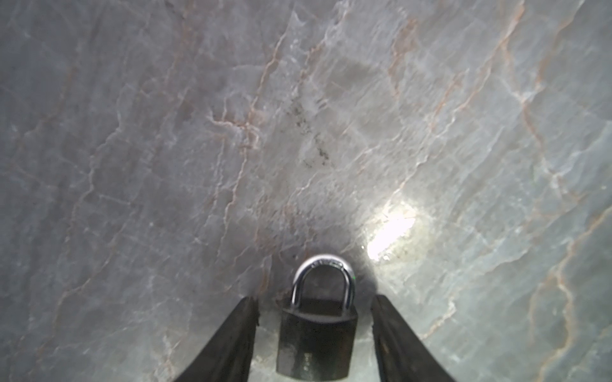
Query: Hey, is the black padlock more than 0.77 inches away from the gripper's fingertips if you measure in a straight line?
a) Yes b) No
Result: b
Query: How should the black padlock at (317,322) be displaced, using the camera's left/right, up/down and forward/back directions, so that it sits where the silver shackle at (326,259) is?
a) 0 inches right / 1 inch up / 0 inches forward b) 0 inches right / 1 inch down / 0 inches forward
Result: a
